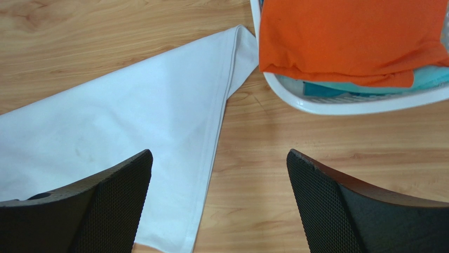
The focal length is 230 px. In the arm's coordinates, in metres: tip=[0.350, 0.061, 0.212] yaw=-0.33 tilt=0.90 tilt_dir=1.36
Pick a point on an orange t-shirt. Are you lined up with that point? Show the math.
Orange t-shirt: at (353, 34)
Going straight down, the gripper lands at: (242, 138)
Gap right in the picture ≈ 0.127 m
Gap up in the picture ≈ 0.116 m
Picture right, in the arm's axes = (cos(yaw), sin(yaw)) = (cos(-0.33), sin(-0.33)) = (0.946, -0.324)
Picture up, in the arm's axes = (-sin(yaw), cos(yaw)) = (0.324, 0.946)
Move = gap right · picture right + gap up · picture up = 0.127 · (0.946, -0.324) + 0.116 · (0.324, 0.946) = (0.158, 0.069) m
Goal = tip + move = (0.350, 0.061) + (0.158, 0.069) = (0.508, 0.130) m
Length of the move = √(0.158² + 0.069²) = 0.172 m
Lined up (within 0.02 m)? 0.172 ≥ 0.02, so no
